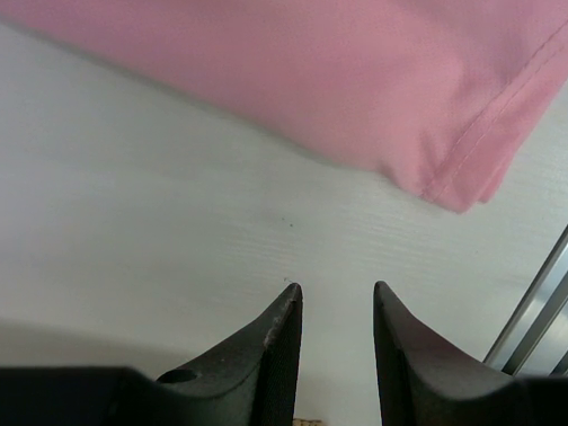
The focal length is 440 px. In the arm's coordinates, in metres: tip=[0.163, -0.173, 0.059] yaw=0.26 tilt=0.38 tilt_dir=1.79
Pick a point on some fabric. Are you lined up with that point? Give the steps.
Fabric: at (414, 73)
Spot straight below the gripper: (332, 218)
Gap right in the picture ≈ 0.032 m
Gap up in the picture ≈ 0.061 m
Picture right, in the arm's axes = (cos(yaw), sin(yaw)) = (cos(0.26), sin(0.26)) = (0.966, 0.257)
Picture up, in the arm's axes = (-sin(yaw), cos(yaw)) = (-0.257, 0.966)
Move = gap right × picture right + gap up × picture up = 0.032 × (0.966, 0.257) + 0.061 × (-0.257, 0.966) = (0.015, 0.067) m
Target = tip + move = (0.163, -0.173) + (0.015, 0.067) = (0.178, -0.106) m
Distance to move = √(0.015² + 0.067²) = 0.069 m
Lined up (within 0.02 m)? 0.069 ≥ 0.02, so no
